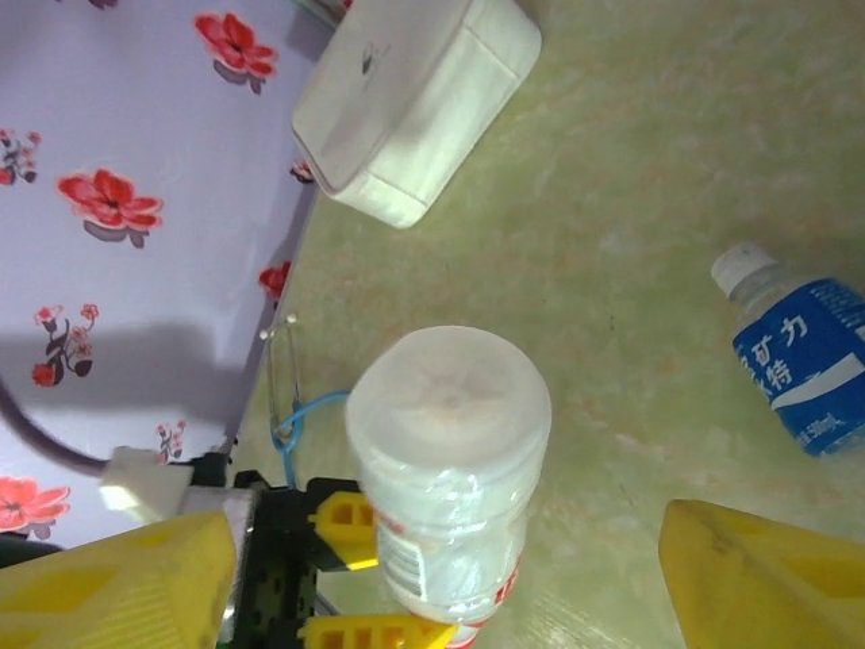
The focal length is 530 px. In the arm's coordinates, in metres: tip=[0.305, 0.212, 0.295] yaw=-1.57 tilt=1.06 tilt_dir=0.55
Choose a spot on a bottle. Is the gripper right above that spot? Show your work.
Bottle: at (800, 338)
Spot straight below the gripper: (806, 537)
Offset right in the image: about 0.033 m
Offset up in the image: about 0.087 m
Image right, in the arm's axes = (cos(yaw), sin(yaw)) = (cos(-1.57), sin(-1.57)) = (0.001, -1.000)
Image up, in the arm's axes = (-sin(yaw), cos(yaw)) = (1.000, 0.001)
Move = offset right * image right + offset up * image up = 0.033 * (0.001, -1.000) + 0.087 * (1.000, 0.001) = (0.087, -0.033) m
New position = tip + move = (0.305, 0.212) + (0.087, -0.033) = (0.392, 0.179) m
Distance to move = sqrt(0.087^2 + (-0.033)^2) = 0.093 m
Lined up (within 0.02 m)? 0.093 >= 0.02, so no
